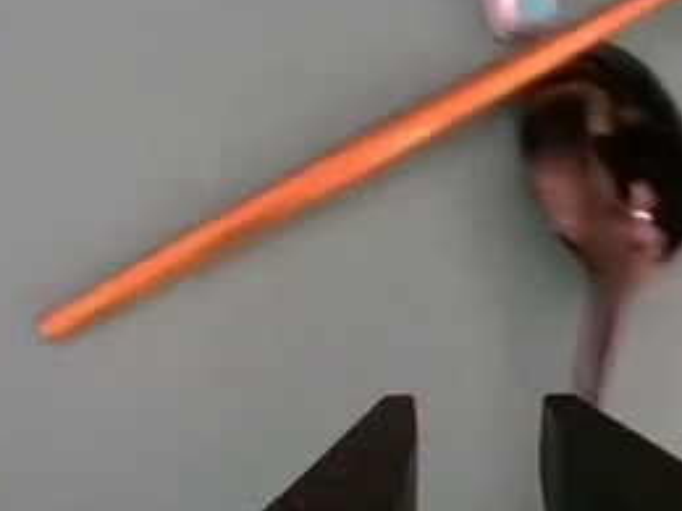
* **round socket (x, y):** not found
* **black spoon pixel:** x=615, y=195
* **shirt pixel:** not in this picture
